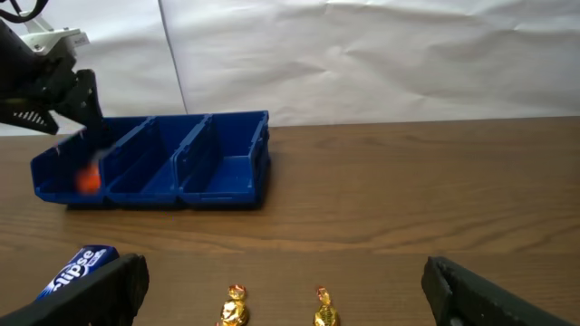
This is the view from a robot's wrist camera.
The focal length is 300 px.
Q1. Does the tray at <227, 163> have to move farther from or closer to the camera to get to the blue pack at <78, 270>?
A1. Closer.

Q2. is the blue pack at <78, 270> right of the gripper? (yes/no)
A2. No.

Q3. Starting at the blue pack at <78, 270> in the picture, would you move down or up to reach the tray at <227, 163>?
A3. Up.

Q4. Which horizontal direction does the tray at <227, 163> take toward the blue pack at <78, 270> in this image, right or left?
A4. Left.

